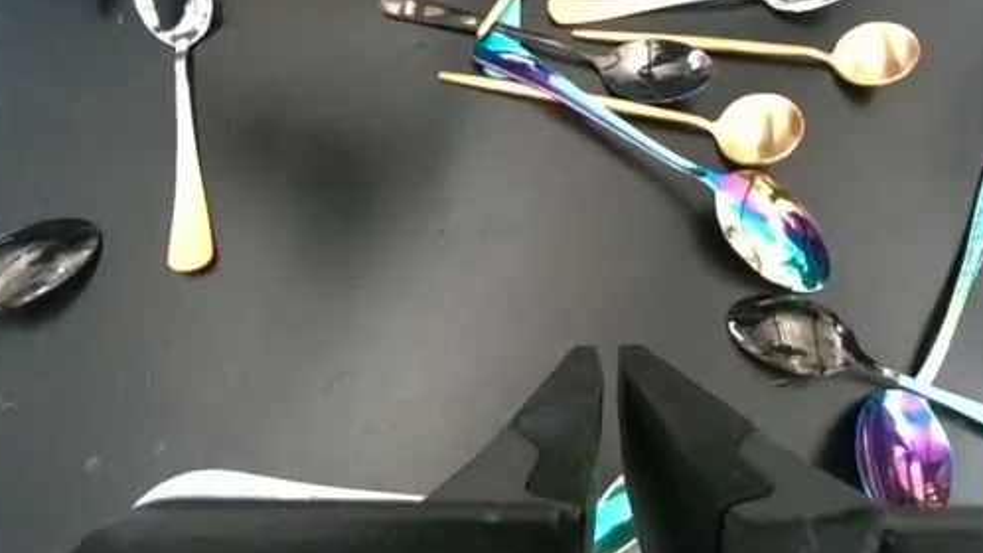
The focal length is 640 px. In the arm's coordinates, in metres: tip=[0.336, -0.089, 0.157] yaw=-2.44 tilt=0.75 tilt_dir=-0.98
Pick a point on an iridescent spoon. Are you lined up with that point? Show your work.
Iridescent spoon: pixel (786, 330)
Spot straight below the gripper: (530, 459)
Error right in the picture ≈ 0.113 m
Error up in the picture ≈ 0.054 m
Picture right, in the arm's axes = (cos(yaw), sin(yaw)) = (cos(-2.44), sin(-2.44)) = (-0.764, -0.645)
Picture up, in the arm's axes = (-sin(yaw), cos(yaw)) = (0.645, -0.764)
Move = error right × picture right + error up × picture up = 0.113 × (-0.764, -0.645) + 0.054 × (0.645, -0.764) = (-0.052, -0.114) m
Target = tip + move = (0.336, -0.089) + (-0.052, -0.114) = (0.284, -0.203) m
Distance to move = √((-0.052)² + (-0.114)²) = 0.125 m
Lined up (within 0.02 m)? 0.125 ≥ 0.02, so no
